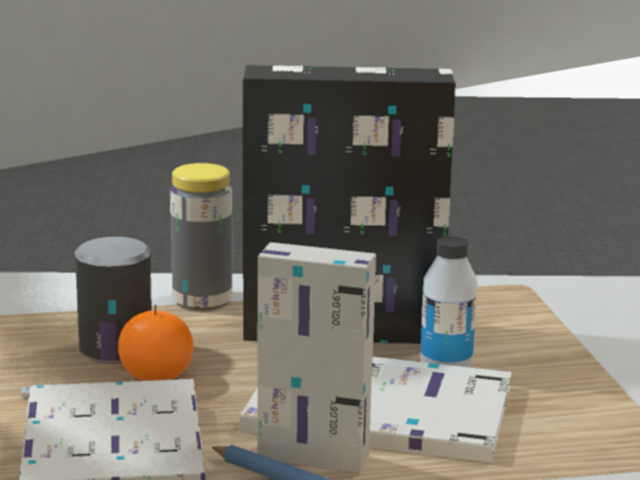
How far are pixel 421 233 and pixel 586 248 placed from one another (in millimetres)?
2887

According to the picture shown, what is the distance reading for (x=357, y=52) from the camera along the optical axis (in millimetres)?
5681

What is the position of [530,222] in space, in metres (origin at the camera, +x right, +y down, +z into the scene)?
(0.644, -0.054, 4.486)

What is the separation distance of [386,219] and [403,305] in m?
0.10

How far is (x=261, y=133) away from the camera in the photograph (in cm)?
143.5

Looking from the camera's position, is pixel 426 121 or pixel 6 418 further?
pixel 426 121

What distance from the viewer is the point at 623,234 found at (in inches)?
173.12

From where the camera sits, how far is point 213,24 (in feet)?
17.21

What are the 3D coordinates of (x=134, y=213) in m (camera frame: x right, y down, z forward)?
(-0.569, -0.081, 4.499)

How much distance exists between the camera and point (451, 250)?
1.41 meters

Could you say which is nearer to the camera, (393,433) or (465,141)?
(393,433)

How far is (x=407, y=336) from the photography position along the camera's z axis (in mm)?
1508

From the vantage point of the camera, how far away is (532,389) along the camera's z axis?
141.4 centimetres

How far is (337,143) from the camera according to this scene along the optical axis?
1438 mm

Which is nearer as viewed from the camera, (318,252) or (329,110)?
(318,252)

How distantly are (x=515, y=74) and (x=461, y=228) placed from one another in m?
1.98

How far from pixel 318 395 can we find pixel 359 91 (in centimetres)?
33.3
